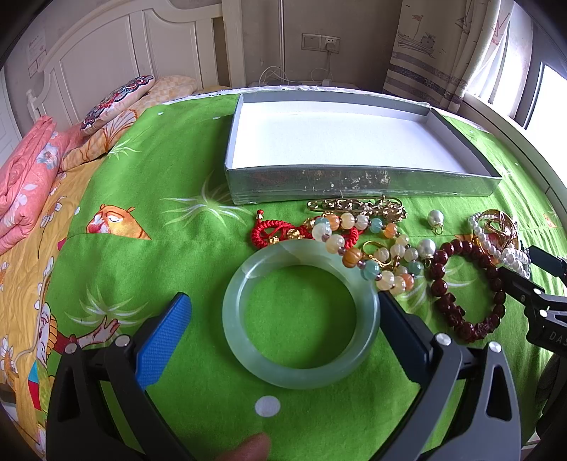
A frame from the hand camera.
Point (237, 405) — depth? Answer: 8.2 cm
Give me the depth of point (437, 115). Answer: 23.4 cm
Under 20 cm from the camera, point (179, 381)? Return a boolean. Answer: True
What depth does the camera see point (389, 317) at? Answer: 8.7 cm
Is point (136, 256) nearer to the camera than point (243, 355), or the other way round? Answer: Point (243, 355)
